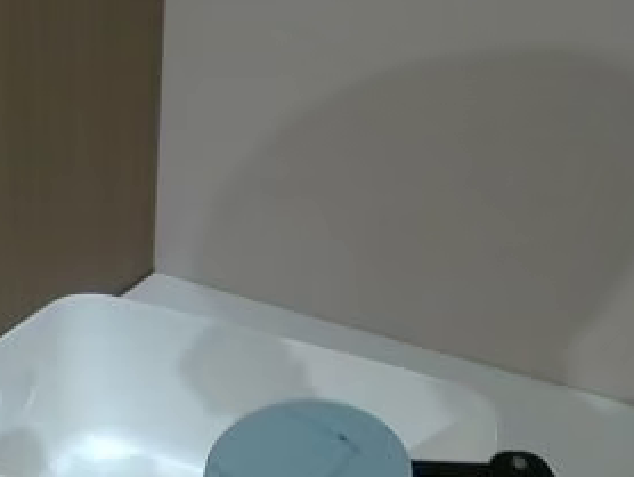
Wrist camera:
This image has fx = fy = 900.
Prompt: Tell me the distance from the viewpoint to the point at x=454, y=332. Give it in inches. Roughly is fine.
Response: about 32in

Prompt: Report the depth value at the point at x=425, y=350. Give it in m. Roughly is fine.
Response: about 0.82m

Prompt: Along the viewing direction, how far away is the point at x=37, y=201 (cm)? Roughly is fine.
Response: about 70cm

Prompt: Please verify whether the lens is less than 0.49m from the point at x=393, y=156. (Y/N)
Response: N

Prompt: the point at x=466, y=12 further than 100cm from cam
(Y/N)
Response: N

